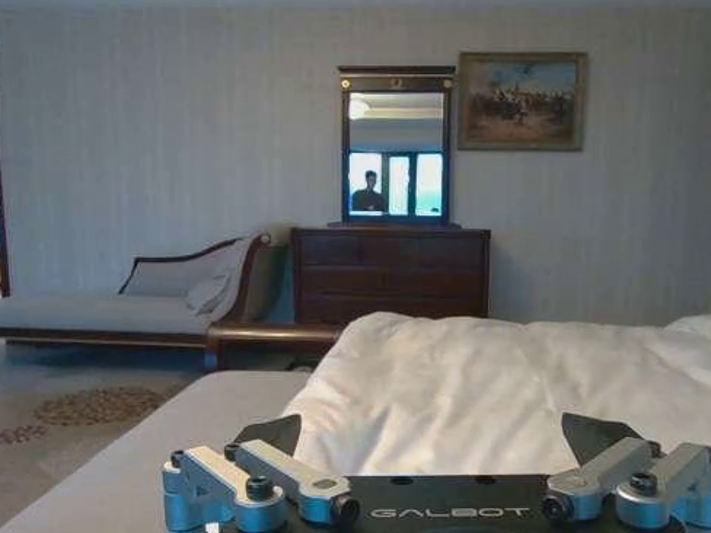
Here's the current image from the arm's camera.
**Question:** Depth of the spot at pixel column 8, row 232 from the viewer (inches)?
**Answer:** Approximately 161.5 in.

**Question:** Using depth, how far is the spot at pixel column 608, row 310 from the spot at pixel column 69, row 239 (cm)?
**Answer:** Somewhere around 365.6 cm.

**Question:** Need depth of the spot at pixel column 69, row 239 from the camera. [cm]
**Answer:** About 406.1 cm.

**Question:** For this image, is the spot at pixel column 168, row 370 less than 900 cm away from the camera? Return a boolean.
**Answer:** True

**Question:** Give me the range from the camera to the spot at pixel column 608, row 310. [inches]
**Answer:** The spot at pixel column 608, row 310 sits about 144.5 in away.

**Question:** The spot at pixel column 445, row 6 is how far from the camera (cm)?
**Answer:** I'd estimate 362.7 cm.

